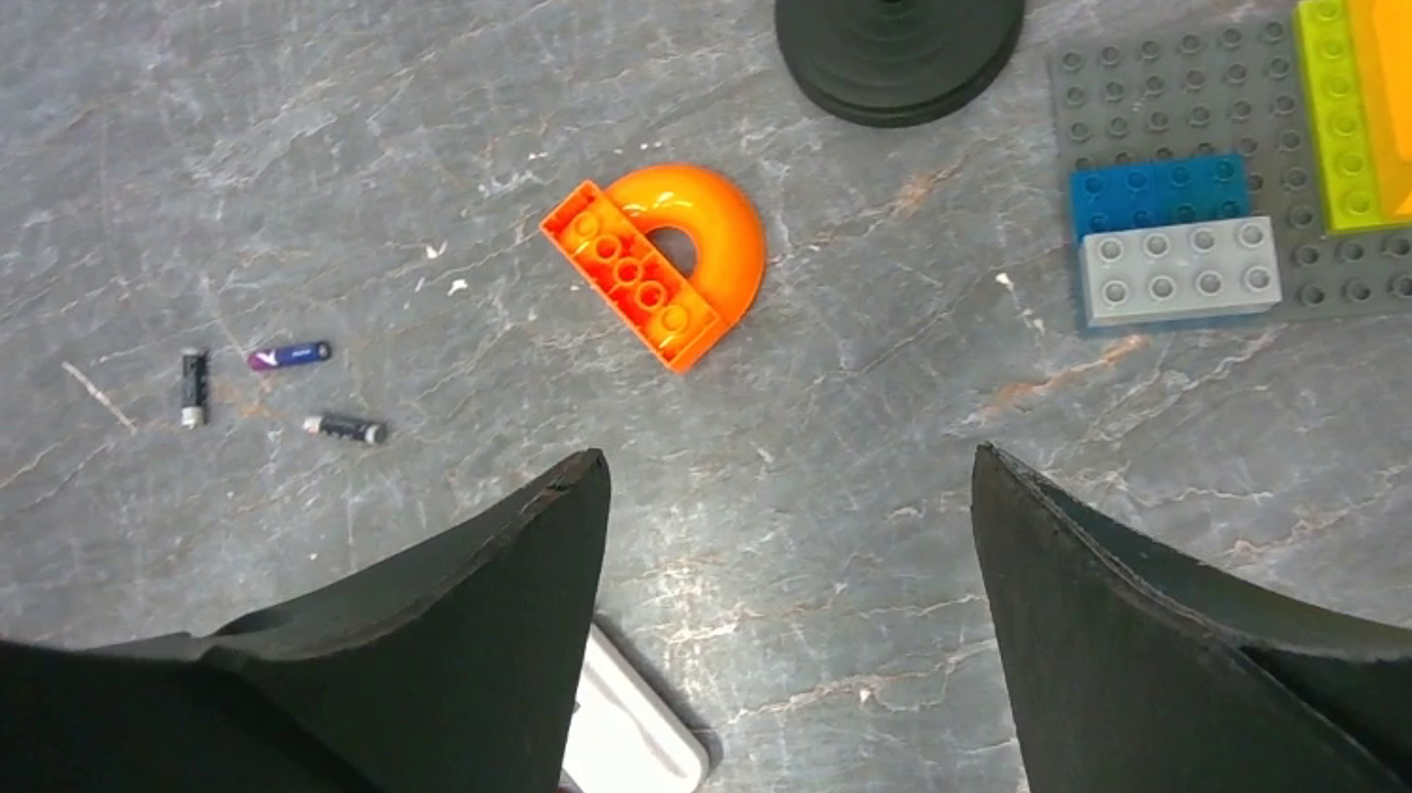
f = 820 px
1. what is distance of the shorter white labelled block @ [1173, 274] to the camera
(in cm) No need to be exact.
29 cm
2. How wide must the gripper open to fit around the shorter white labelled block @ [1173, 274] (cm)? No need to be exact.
3 cm
